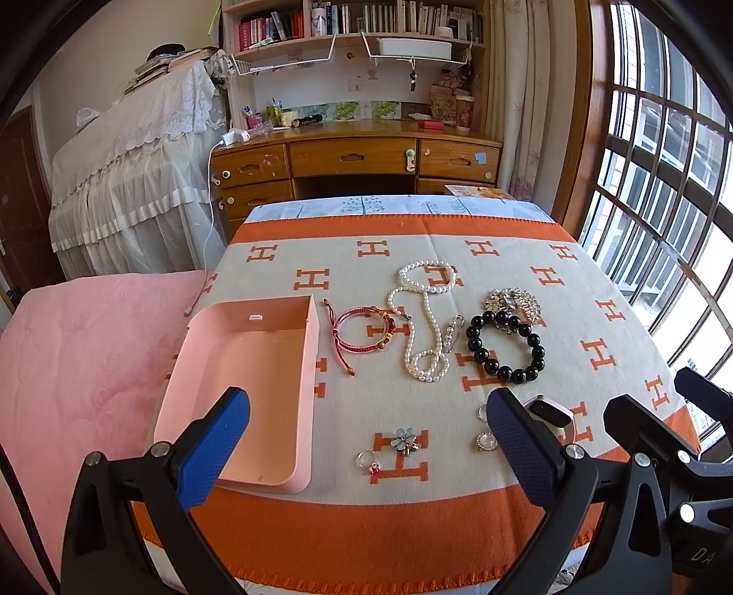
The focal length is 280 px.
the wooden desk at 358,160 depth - 0.973 metres
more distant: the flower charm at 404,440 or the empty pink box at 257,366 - the empty pink box
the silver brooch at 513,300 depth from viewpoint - 0.315 metres
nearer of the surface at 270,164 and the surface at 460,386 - the surface at 460,386
